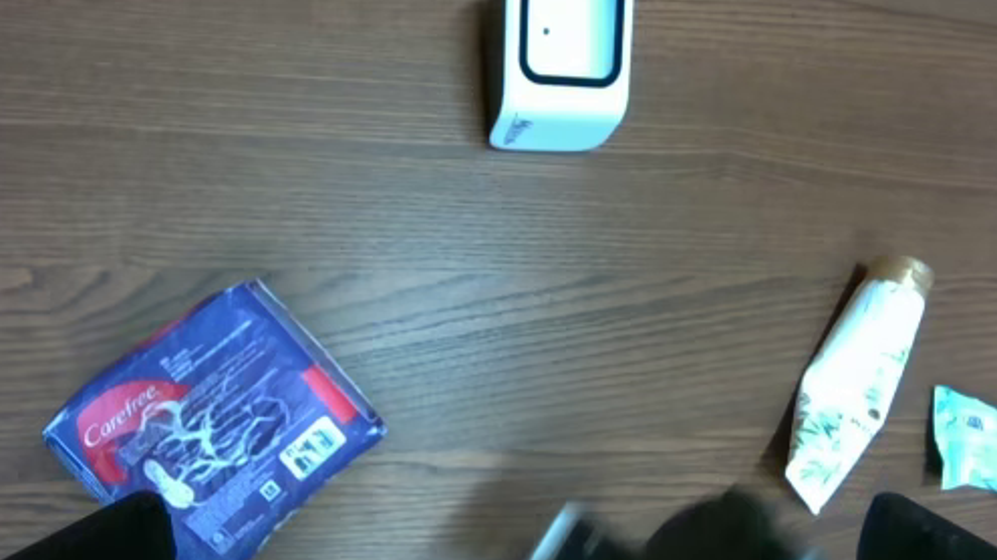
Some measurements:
Figure out the three-component gripper-frame offset to the small white scanner.

3.2 cm right, 4.4 cm up and 38.4 cm forward

